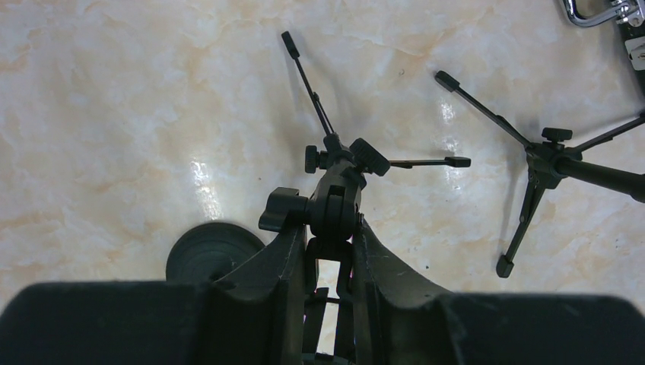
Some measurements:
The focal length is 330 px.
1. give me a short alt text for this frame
Wrist-camera view looking down at black stands on a glossy floor.
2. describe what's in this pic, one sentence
A top-down view past a dark gripper shows black stands with spread legs and a round black disc on a shiny beige marbled floor, with a bit of a dark case with a metal latch or handle at the top right.
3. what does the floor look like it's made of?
polished stone or glossy tile
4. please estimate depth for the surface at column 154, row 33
28.8 cm.
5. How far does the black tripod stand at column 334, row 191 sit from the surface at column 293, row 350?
6.1 cm.
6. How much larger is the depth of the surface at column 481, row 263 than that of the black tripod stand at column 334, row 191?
20.7 cm.
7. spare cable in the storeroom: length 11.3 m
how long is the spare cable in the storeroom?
11.3 m
